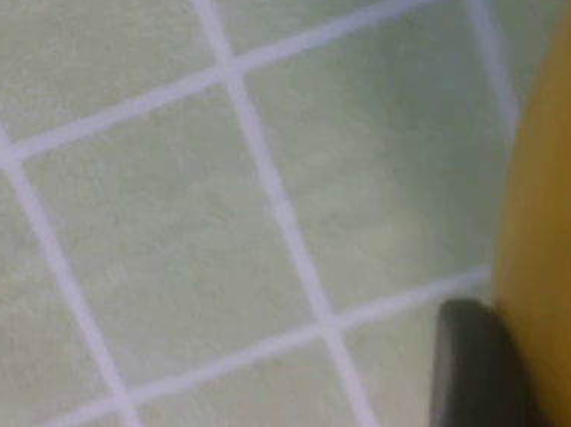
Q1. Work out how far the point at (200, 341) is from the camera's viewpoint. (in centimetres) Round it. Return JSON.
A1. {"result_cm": 17}

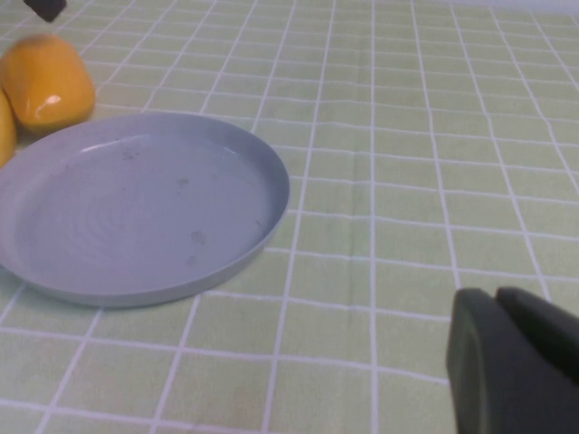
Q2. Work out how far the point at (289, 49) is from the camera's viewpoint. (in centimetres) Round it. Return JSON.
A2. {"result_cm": 56}

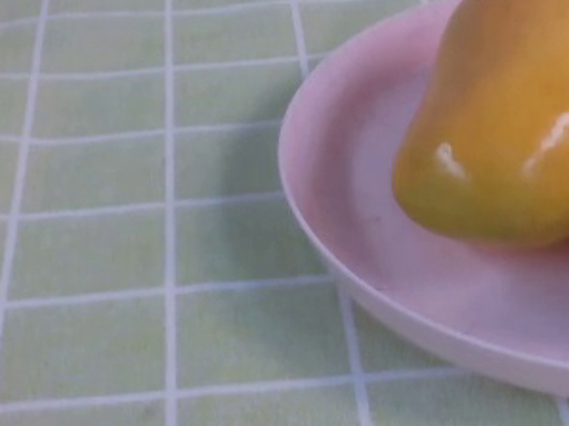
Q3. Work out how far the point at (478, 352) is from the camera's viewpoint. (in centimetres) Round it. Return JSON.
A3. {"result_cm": 27}

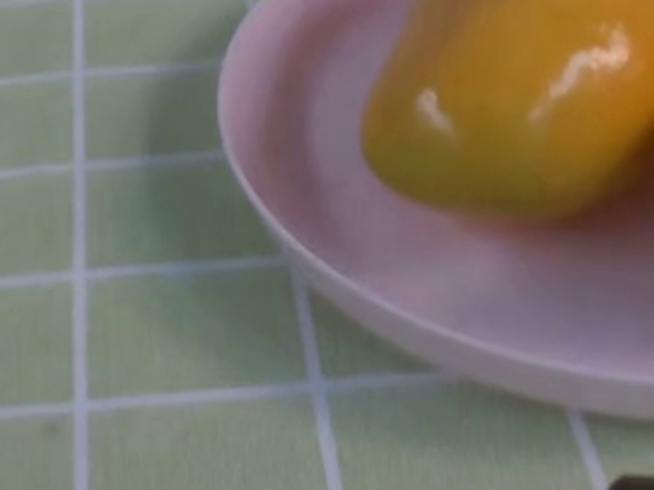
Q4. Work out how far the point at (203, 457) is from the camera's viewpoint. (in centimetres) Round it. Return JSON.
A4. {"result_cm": 27}

